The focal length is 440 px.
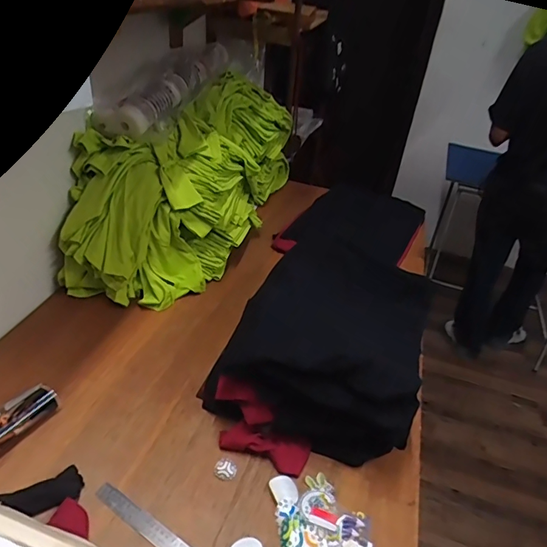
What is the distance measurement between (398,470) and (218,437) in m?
0.336

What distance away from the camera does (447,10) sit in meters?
2.068

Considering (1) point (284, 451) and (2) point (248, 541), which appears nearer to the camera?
(2) point (248, 541)

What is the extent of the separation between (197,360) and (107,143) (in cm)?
55.2

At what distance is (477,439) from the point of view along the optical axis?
5.856 feet

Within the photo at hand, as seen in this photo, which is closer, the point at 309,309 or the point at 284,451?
the point at 284,451

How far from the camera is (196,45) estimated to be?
4.720ft

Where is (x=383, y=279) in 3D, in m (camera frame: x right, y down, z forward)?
(0.278, 0.016, 1.117)

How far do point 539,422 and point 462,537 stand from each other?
736mm

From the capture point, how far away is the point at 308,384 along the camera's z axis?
28.09 inches

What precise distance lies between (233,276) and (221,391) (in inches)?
18.38

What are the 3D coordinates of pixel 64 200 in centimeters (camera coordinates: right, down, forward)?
(-50.1, -17.4, 105.9)

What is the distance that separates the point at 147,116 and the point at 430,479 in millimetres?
1539

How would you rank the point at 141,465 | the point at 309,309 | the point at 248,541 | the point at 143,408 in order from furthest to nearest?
the point at 309,309 → the point at 143,408 → the point at 141,465 → the point at 248,541

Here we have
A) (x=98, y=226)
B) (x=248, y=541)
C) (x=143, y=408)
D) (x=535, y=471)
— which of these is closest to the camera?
(x=248, y=541)

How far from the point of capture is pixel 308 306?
1.228m

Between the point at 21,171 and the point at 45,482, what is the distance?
2.197ft

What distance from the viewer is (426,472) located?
1618mm

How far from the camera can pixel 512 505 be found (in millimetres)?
1602

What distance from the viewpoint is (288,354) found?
2.297 ft

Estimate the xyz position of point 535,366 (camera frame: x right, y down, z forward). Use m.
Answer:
(1.311, 0.466, 2.206)

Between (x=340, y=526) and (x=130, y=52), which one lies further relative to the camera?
(x=130, y=52)

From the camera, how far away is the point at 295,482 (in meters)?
0.759
